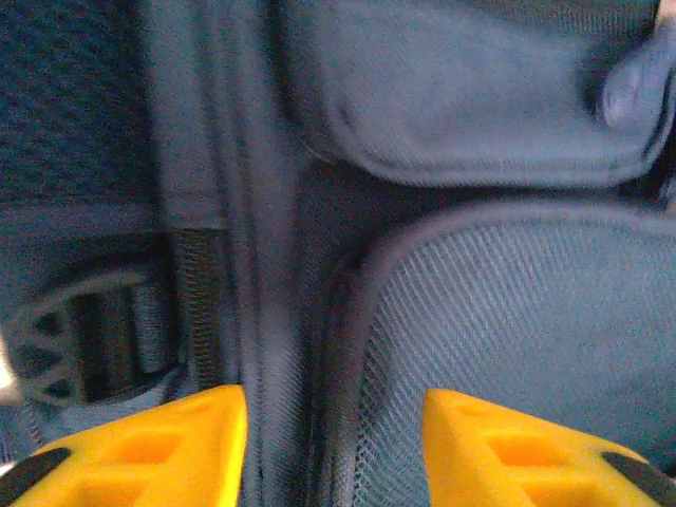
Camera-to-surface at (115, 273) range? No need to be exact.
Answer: The distance from the camera to the surface at (115, 273) is 4 in.
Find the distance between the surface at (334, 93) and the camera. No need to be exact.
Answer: The camera sees the surface at (334, 93) at a depth of 3 in.
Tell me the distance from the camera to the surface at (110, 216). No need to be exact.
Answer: In this image, the depth of the surface at (110, 216) is roughly 4 in.
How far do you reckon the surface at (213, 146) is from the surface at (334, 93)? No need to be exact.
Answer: Measured point to point, the surface at (213, 146) and the surface at (334, 93) are 1 in apart.
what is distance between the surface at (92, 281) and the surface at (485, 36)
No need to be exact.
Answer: The estimated distance from the surface at (485, 36) to the surface at (92, 281) is 4 in.
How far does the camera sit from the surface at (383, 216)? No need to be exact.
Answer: The z-distance from the camera to the surface at (383, 216) is 4 in.
